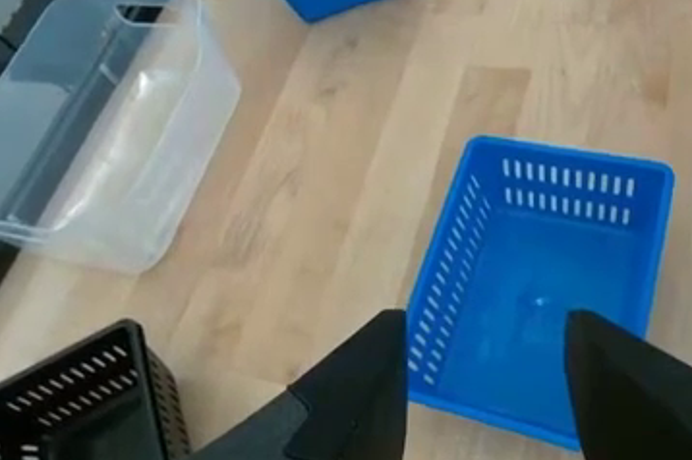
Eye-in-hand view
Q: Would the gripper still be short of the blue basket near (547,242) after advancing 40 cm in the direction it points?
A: Nope.
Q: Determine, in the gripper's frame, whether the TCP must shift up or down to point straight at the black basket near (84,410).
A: Down.
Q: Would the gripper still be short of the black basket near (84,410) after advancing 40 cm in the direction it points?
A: Nope.
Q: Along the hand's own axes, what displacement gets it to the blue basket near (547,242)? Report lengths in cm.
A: Right: 5.9 cm, down: 7.8 cm, forward: 25.3 cm.
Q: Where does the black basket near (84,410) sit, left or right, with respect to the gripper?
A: Left.
